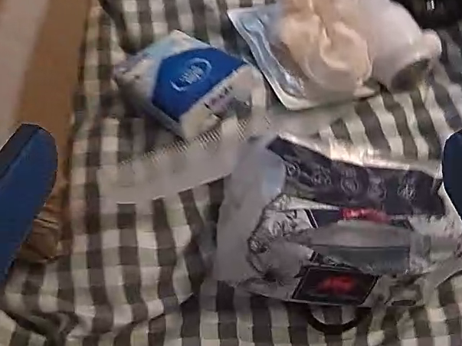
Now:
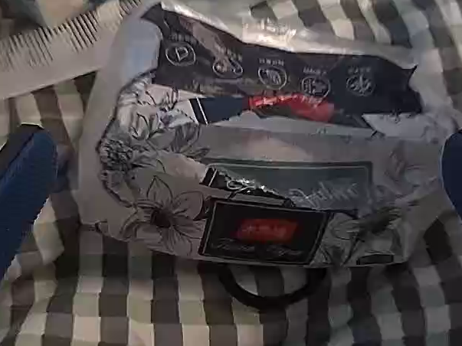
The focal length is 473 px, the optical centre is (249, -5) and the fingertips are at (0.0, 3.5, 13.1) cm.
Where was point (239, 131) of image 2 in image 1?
[331, 227]
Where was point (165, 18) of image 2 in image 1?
[280, 145]
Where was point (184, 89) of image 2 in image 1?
[294, 197]
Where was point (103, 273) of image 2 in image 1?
[216, 308]
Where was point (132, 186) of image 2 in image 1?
[261, 261]
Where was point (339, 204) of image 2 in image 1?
[387, 271]
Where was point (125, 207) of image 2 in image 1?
[253, 272]
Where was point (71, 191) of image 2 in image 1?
[201, 255]
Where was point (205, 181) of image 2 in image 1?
[310, 259]
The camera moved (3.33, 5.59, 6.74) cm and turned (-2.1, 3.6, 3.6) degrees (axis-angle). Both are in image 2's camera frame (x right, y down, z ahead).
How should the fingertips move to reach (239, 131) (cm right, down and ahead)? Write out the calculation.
Match in image 1: (331, 227)
Lens distortion: too large to triangulate
Depth by eye ≈ 12.6 cm
Right of the camera = (x − centre x) × depth / focal length = (239 − 249) × 12.6 / 473 = -0.3 cm
Down from the camera = (y − centre y) × depth / focal length = (131 − (-5)) × 12.6 / 473 = 3.6 cm
Offset = (right, down, depth) − fingertips = (-0.3, 3.6, 12.6) − (0.0, 3.5, 13.1) = (-0.3, 0.1, -0.5) cm
Would the fingertips close on that exact spot? yes
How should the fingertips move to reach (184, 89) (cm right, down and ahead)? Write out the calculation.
Match in image 1: (294, 197)
Lens distortion: too large to triangulate
Depth by eye ≈ 12.9 cm
Right of the camera = (x − centre x) × depth / focal length = (184 − 249) × 12.9 / 473 = -1.8 cm
Down from the camera = (y − centre y) × depth / focal length = (89 − (-5)) × 12.9 / 473 = 2.6 cm
Offset = (right, down, depth) − fingertips = (-1.8, 2.6, 12.9) − (0.0, 3.5, 13.1) = (-1.8, -0.9, -0.2) cm
Would the fingertips close on that exact spot? yes
